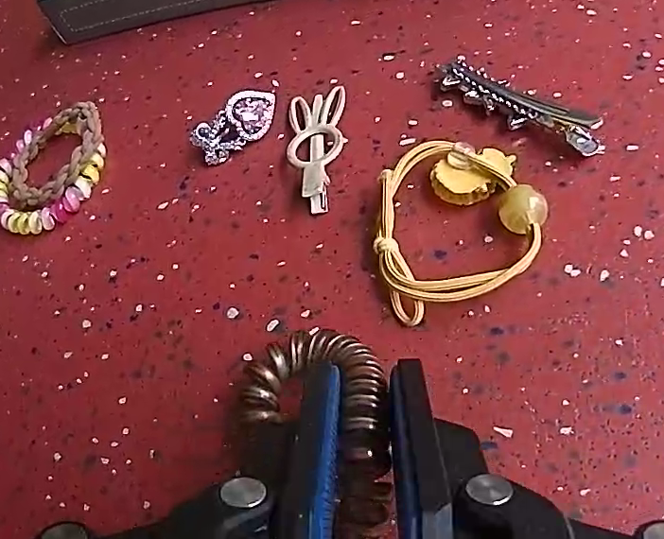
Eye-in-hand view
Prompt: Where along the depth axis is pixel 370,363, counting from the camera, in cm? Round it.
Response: 13 cm.

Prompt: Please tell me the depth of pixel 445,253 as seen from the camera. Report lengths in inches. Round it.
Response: 6 in.

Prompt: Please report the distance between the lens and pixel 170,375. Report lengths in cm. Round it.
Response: 17 cm.

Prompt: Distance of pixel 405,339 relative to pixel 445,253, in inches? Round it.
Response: 1 in.

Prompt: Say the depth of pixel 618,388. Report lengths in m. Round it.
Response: 0.13 m.

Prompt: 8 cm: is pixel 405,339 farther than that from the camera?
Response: Yes.

